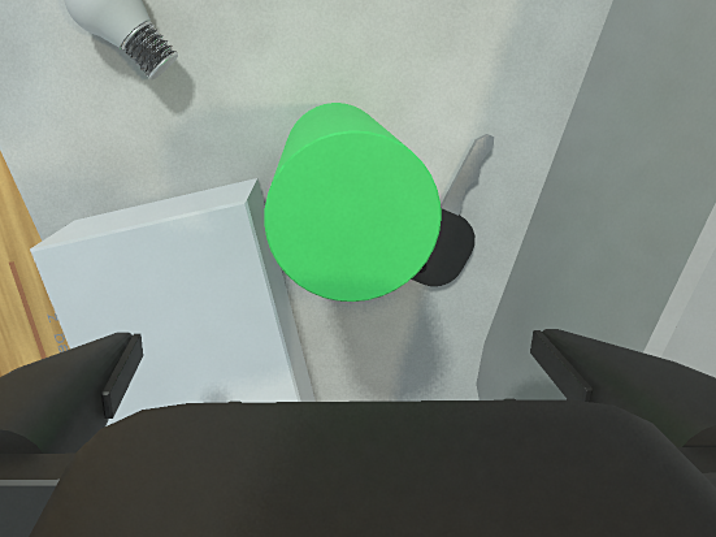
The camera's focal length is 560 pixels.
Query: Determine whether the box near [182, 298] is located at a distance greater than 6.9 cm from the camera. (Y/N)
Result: Y
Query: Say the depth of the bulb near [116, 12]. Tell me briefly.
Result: The camera is 14.7 cm from the bulb near [116, 12].
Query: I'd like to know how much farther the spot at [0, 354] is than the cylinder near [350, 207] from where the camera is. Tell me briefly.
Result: Around 9.5 cm, I think.
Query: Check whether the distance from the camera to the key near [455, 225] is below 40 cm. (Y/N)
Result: Y
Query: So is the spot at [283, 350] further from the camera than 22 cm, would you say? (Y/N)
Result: N
